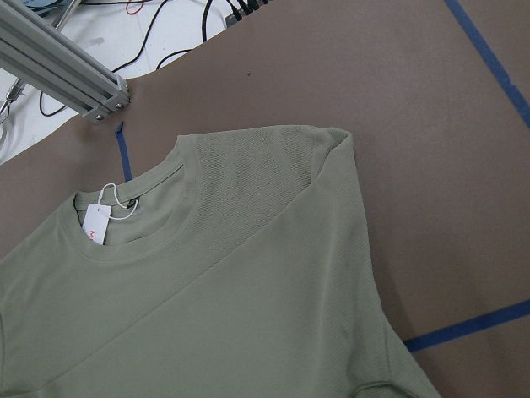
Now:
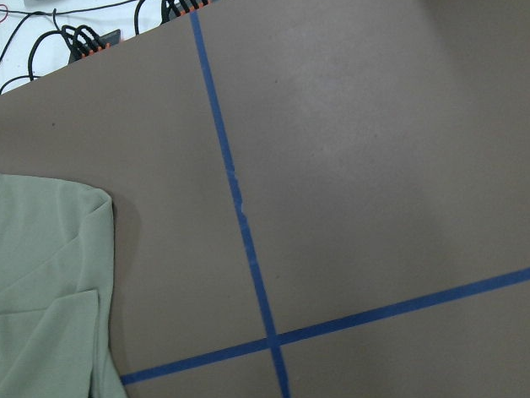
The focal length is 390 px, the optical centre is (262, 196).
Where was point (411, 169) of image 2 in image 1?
out of view
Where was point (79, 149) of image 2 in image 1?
[289, 92]
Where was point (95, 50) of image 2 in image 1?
[260, 8]
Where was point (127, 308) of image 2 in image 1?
[399, 254]
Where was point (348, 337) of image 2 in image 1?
out of view
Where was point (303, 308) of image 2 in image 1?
out of view
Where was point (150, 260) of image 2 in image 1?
[417, 196]
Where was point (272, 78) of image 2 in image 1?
out of view
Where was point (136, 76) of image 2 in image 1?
[343, 5]
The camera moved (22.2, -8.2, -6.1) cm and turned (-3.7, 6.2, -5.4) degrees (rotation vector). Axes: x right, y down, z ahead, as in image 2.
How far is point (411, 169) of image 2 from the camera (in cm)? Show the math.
In image 1: out of view, so can't triangulate
Depth ~ 37.8 cm
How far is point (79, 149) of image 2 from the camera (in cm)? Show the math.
In image 1: (289, 92)
Lens distortion: small
Corrected for the turn = (289, 92) rotated by (3.7, -6.2, 5.4) degrees = (258, 66)
Parallax in x = 258 - 79 = 179 px
Pixels from centre = 258 - 262 = -4 px
Depth = (focal length * move right - pixels from centre * move ahead) / parallax = (390 * 22.2 - (-4) * (-6.1)) / 179 = (8658 - 24.4) / 179 = 8633.6 / 179 = 48.2 cm
